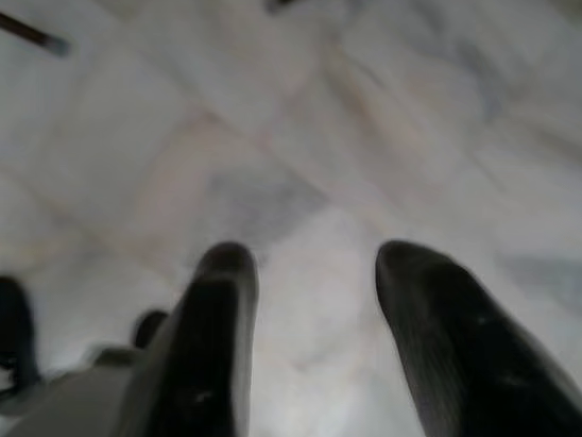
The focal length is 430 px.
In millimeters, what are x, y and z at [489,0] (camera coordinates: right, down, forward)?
(393, -433, 876)

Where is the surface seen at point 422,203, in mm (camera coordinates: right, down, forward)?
(217, -24, 722)

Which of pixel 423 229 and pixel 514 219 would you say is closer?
pixel 423 229

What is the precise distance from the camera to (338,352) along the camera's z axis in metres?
0.66

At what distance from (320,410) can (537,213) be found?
55.7 cm

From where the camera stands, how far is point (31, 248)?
0.60 metres

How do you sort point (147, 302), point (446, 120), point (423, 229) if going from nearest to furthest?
1. point (147, 302)
2. point (423, 229)
3. point (446, 120)

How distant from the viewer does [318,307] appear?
66.1cm

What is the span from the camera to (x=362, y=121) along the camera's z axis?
2.345 ft

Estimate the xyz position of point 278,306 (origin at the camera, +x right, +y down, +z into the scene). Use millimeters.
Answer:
(-19, 134, 652)

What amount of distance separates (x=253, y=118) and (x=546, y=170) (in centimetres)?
59.0

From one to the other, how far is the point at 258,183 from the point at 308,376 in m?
0.30

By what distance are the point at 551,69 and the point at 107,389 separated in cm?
100.4

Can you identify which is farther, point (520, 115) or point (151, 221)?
point (520, 115)

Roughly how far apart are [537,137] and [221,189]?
2.085 feet

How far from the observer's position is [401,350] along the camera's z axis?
9.1 cm

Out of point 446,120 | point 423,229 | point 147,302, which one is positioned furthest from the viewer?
point 446,120

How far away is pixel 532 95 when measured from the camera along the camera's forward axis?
2.854 ft

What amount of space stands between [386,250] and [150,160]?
23.58 inches

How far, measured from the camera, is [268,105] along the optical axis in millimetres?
682

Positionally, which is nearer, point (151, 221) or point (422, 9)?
point (151, 221)

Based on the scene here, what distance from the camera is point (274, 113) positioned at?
2.237 ft

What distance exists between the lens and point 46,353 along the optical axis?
594mm
